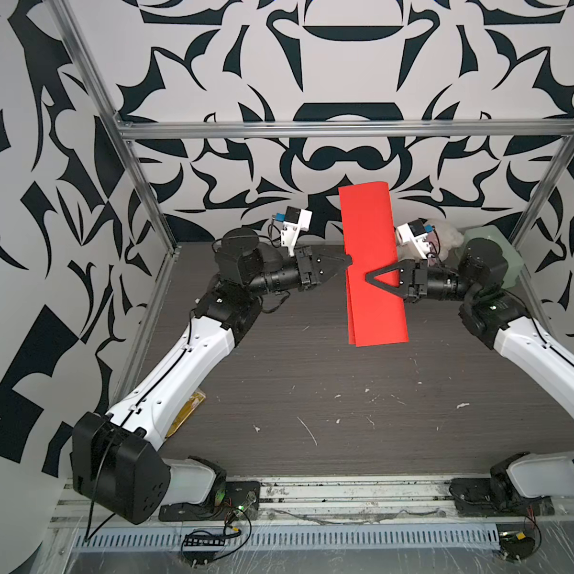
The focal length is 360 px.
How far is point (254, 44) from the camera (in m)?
0.802
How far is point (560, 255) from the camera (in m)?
1.034
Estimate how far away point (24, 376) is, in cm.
66.7
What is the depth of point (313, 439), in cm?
83.5
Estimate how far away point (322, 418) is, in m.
0.862
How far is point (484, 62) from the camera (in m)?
0.836
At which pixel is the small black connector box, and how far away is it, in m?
(512, 544), 0.727 m
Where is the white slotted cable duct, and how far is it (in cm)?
(436, 536), 71.8 cm
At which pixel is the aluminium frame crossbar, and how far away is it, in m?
(568, 128), 0.948 m
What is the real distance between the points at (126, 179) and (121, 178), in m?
0.024
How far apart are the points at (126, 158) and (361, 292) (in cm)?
78.4
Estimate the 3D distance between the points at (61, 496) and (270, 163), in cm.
92.0
